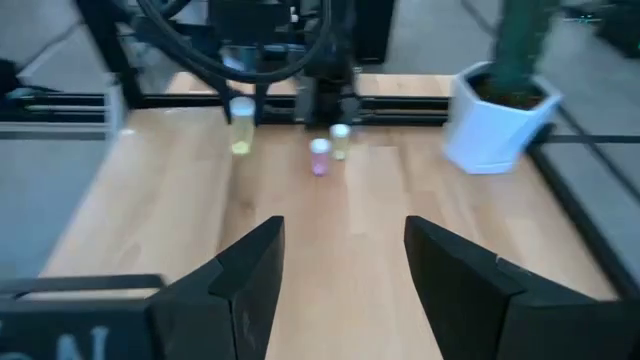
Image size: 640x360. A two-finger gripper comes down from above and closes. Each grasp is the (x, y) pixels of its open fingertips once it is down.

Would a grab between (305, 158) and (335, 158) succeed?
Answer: Yes

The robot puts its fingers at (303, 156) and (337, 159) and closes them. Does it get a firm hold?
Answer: Yes

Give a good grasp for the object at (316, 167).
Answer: [[306, 158], [334, 159]]

